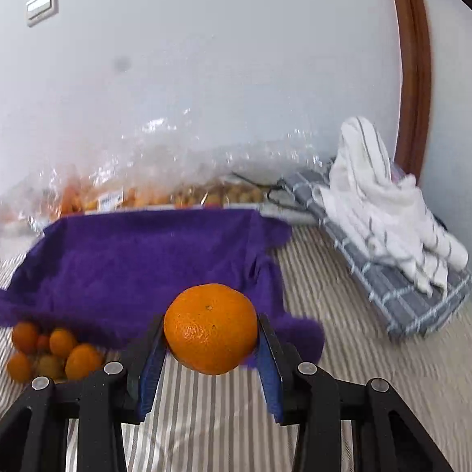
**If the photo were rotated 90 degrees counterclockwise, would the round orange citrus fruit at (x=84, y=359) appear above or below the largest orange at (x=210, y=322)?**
Below

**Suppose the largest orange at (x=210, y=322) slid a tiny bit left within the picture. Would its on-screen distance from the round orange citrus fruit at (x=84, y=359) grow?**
No

